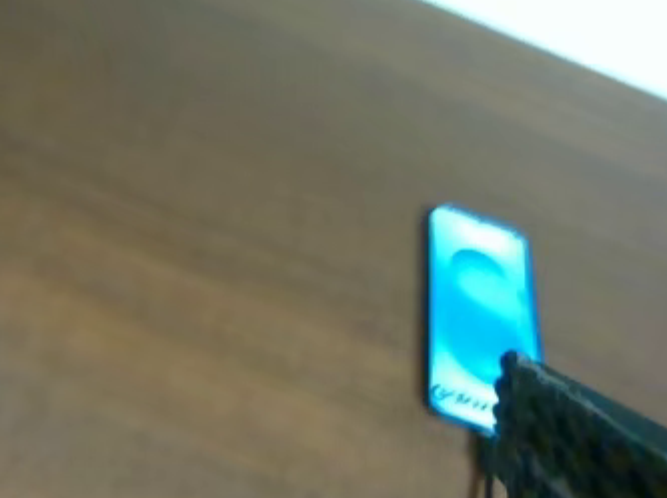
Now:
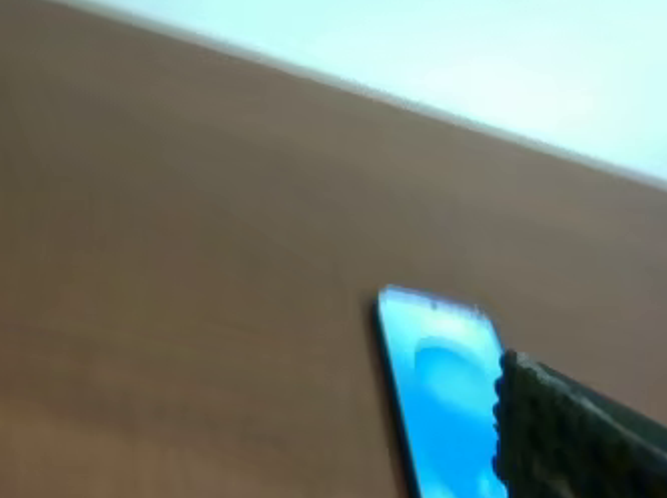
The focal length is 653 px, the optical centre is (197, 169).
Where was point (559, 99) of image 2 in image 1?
[656, 42]
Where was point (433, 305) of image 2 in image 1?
[478, 222]
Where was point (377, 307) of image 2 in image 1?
[430, 217]
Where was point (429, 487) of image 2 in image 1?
[439, 352]
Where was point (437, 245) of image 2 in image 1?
[497, 170]
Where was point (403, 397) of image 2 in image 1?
[435, 287]
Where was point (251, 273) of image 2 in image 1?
[332, 178]
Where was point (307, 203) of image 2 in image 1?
[388, 123]
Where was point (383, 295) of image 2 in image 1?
[437, 208]
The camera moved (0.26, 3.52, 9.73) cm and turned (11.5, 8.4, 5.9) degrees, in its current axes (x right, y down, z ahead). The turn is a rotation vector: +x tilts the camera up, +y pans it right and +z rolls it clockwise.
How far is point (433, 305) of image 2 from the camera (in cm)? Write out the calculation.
In image 1: (478, 222)
Lens distortion: small
Without the rotation = (478, 222) rotated by (-11.5, -8.4, -5.9) degrees = (388, 327)
Parallax in x = 388 - 433 = -45 px
Pixels from centre = 388 - 197 = 191 px
Depth = (focal length * move right - pixels from centre * move ahead) / parallax = (653 * 0.26 - 191 * 9.73) / (-45) = (169.78 - 1858.43) / (-45) = -1688.65 / (-45) = 37.5 cm
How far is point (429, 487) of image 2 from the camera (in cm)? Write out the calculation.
In image 1: (439, 352)
Lens distortion: small
Without the rotation = (439, 352) rotated by (-11.5, -8.4, -5.9) degrees = (373, 469)
Parallax in x = 373 - 429 = -56 px
Pixels from centre = 373 - 197 = 176 px
Depth = (focal length * move right - pixels from centre * move ahead) / parallax = (653 * 0.26 - 176 * 9.73) / (-56) = (169.78 - 1712.48) / (-56) = -1542.7 / (-56) = 27.5 cm
